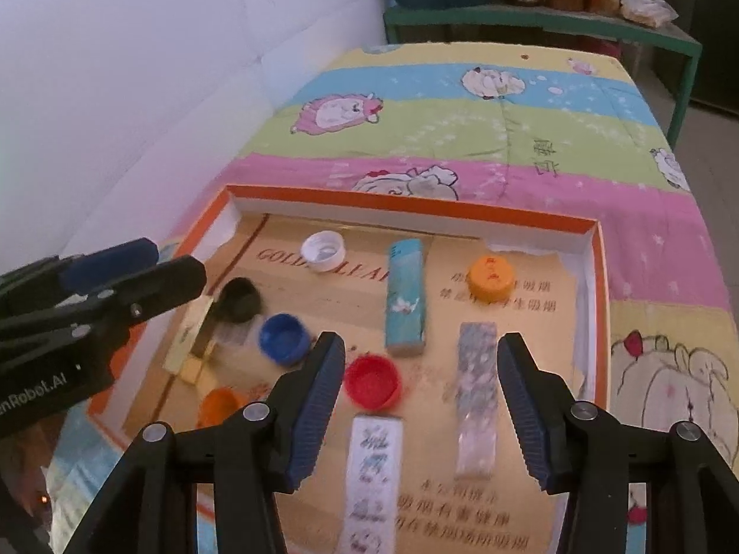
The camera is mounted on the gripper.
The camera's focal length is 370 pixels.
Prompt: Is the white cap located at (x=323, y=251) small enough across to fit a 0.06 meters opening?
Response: yes

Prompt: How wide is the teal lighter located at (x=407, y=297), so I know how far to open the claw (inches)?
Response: Just about 0.9 inches.

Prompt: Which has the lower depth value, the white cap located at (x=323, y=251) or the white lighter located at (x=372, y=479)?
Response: The white lighter is nearer.

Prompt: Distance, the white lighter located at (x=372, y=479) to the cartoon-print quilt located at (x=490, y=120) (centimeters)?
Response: roughly 34.5 centimeters

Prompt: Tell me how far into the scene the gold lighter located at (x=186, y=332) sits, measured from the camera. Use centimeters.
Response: 19.7 centimeters.

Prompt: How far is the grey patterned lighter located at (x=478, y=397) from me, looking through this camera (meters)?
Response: It's about 0.163 meters away.

